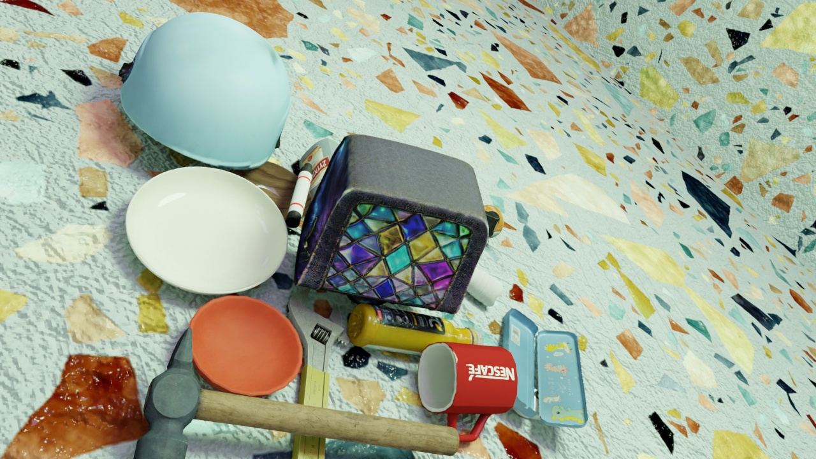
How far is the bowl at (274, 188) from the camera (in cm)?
81.0
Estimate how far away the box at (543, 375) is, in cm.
84.5
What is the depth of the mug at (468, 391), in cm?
72.0
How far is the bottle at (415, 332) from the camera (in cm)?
76.0
